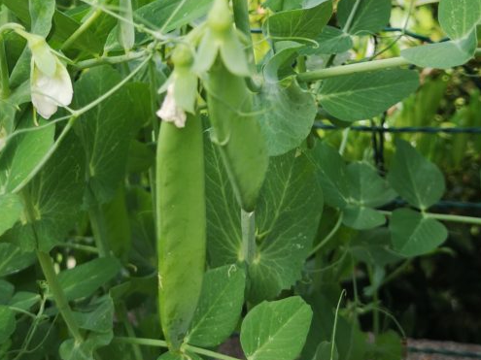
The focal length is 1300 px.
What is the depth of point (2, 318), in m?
0.49
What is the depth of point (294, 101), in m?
0.45
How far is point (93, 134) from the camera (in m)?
0.49
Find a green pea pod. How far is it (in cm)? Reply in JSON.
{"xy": [181, 223], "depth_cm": 39.8}
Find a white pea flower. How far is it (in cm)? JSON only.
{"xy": [48, 79], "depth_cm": 41.1}
